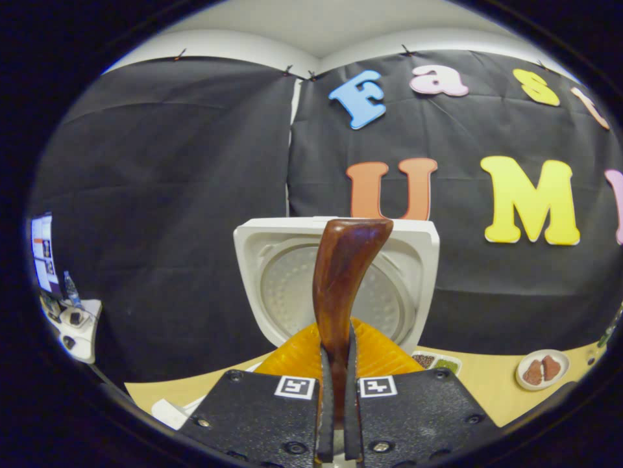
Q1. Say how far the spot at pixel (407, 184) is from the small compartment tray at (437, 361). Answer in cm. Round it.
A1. about 59cm

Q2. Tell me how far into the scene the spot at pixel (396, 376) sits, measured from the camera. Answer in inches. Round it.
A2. about 2in

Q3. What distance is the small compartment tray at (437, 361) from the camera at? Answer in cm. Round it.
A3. about 36cm

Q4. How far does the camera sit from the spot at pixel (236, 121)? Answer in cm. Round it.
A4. about 64cm

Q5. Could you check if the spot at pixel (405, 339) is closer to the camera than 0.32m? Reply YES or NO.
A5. YES

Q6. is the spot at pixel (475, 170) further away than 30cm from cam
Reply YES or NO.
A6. YES

